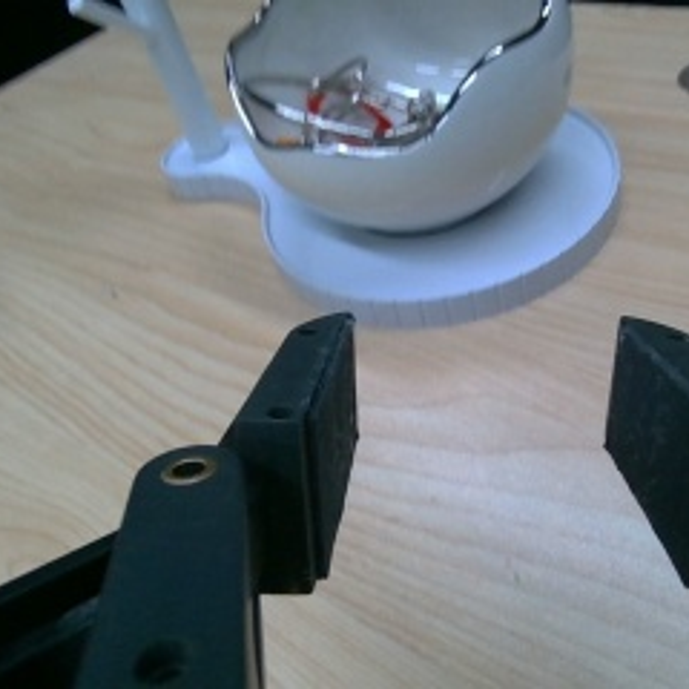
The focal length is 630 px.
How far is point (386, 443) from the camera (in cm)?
21.8
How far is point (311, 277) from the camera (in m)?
0.264
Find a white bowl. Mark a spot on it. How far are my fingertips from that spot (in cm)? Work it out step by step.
Where the fingertips would meet: pixel (481, 380), depth ≈ 11.2 cm
White bowl: pixel (400, 93), depth ≈ 29.4 cm
Forward = object depth - fingertip depth = 29.4 - 11.2 = 18.2 cm
Right of the fingertips ≈ -2.4 cm
Down from the fingertips ≈ -12.5 cm
Straight-line distance = sqrt(forward^2 + right^2 + down^2) = sqrt(18.2^2 + (-2.4)^2 + (-12.5)^2) = 22.2 cm
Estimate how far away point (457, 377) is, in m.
0.232
